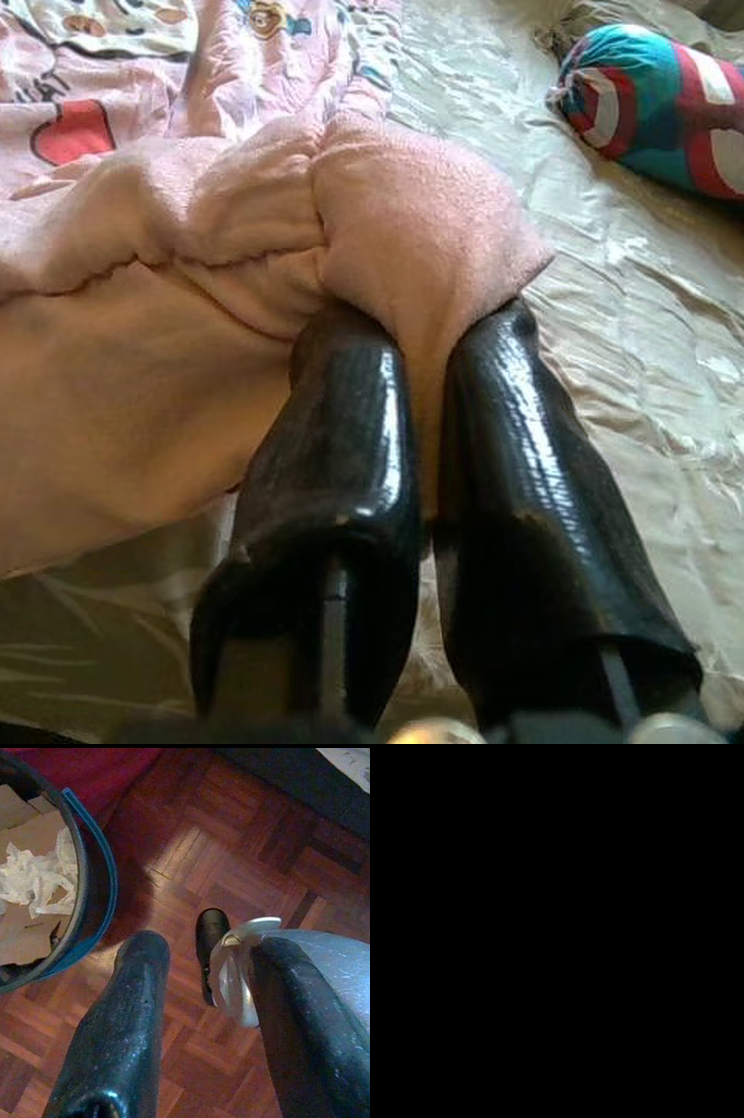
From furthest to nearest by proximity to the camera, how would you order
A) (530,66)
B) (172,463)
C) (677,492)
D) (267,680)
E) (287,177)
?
1. (530,66)
2. (677,492)
3. (172,463)
4. (287,177)
5. (267,680)

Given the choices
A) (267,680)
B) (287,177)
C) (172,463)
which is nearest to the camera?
(267,680)

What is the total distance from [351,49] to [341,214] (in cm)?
79.7

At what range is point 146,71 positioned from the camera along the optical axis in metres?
0.495

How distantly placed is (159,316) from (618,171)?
1.109 metres

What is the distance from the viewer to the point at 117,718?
450 mm

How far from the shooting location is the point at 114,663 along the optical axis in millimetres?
387

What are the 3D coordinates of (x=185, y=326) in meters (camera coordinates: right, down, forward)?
(-0.032, -0.008, 0.108)

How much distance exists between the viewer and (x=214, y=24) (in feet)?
1.963

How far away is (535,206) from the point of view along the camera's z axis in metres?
0.837

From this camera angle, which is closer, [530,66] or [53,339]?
[53,339]

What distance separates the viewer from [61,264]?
11.6 cm

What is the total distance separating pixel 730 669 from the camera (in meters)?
0.523

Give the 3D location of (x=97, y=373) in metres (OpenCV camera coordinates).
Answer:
(-0.050, 0.000, 0.114)

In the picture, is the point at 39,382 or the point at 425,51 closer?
the point at 39,382

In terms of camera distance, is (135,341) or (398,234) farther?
(135,341)

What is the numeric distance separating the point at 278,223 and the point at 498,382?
0.046m

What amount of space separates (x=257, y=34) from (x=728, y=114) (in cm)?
79.6

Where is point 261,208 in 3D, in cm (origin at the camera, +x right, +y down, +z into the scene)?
(-1.7, -2.5, 9.4)

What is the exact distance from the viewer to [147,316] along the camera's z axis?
0.108 meters

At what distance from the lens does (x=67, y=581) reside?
1.106 ft

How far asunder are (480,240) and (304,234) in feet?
0.092
